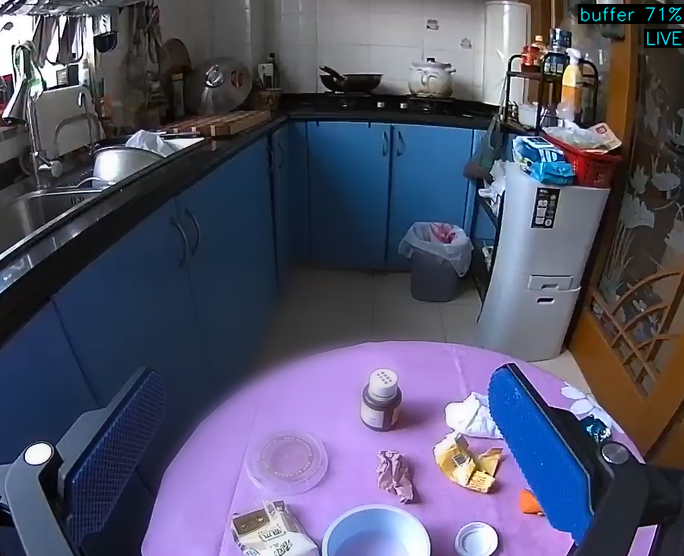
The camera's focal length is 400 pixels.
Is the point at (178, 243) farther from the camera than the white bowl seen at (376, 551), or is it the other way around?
point at (178, 243)
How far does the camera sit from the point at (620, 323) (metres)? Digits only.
1.066
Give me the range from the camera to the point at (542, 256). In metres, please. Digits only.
1.169
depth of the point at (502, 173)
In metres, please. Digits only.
1.441
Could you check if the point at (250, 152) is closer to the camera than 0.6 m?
no
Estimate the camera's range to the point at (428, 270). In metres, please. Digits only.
1.663
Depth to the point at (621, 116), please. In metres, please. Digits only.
0.982
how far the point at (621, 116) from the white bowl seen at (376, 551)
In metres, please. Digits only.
1.366
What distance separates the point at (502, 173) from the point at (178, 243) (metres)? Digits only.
1.248
